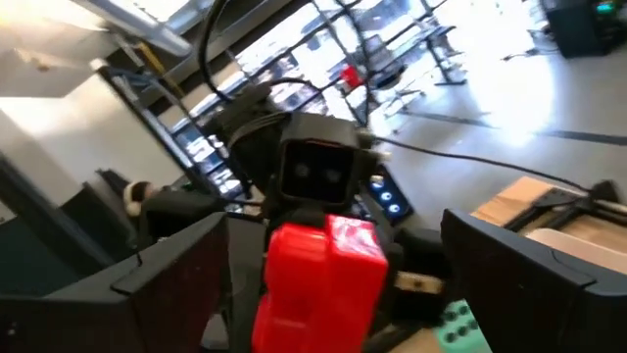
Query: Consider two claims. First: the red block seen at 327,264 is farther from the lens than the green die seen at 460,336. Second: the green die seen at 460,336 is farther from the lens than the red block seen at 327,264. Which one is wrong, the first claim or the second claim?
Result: the first claim
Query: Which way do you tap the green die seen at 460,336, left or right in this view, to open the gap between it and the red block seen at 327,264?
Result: right
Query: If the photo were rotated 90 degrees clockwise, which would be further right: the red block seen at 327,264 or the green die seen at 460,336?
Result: the red block
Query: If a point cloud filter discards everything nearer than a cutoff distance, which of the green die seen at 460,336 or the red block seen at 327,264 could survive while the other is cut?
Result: the green die
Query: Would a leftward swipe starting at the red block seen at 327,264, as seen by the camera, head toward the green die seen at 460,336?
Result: no
